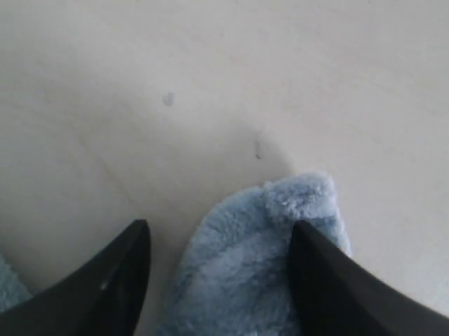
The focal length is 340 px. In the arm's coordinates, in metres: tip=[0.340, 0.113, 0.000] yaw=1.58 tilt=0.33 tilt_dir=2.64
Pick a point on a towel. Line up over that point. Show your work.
Towel: pixel (231, 292)
Where the gripper would land: (222, 245)
Gap right in the image ~ 0.001 m
Gap up in the image ~ -0.012 m
Image right, in the arm's axes = (cos(yaw), sin(yaw)) = (cos(1.58), sin(1.58)) = (-0.009, 1.000)
Image up, in the arm's axes = (-sin(yaw), cos(yaw)) = (-1.000, -0.009)
Move = gap right * image right + gap up * image up = 0.001 * (-0.009, 1.000) + (-0.012) * (-1.000, -0.009) = (0.012, 0.001) m
Target = tip + move = (0.340, 0.113) + (0.012, 0.001) = (0.352, 0.114) m
Length of the move = sqrt(0.012**2 + 0.001**2) = 0.012 m
Lined up before the move (within 0.02 m)? 0.012 < 0.02, so yes
